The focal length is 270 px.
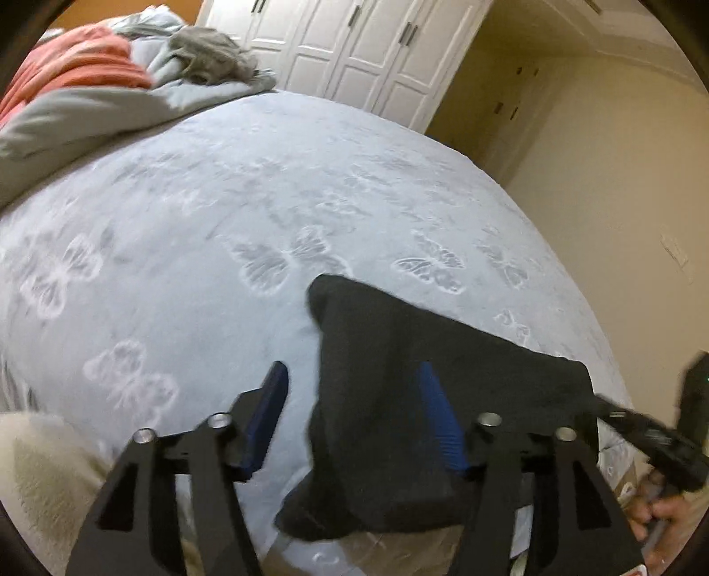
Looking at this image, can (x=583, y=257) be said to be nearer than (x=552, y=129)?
Yes

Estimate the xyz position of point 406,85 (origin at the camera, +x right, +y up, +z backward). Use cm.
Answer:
(37.3, 159.7, -159.4)

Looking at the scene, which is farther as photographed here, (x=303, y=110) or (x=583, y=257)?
(x=583, y=257)

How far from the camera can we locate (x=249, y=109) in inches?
27.31

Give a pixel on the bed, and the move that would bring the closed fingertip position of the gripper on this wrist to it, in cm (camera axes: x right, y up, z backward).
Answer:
[222, 213], offset (-15.6, 13.3, -15.3)

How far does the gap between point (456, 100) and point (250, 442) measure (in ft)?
13.993

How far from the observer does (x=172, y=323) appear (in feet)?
0.577

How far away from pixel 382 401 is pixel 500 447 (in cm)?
12.3

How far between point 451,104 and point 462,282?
3.967m

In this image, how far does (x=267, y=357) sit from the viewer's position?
0.629ft

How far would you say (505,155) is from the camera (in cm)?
249.4

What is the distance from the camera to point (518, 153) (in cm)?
228.2

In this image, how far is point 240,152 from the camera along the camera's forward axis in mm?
424

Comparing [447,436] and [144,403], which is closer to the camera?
[447,436]

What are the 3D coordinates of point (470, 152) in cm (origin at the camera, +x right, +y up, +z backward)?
(162.0, 205.9, -328.5)

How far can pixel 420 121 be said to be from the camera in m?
1.807

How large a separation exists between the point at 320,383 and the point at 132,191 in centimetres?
34.4

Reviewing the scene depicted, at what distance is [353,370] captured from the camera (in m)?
0.190
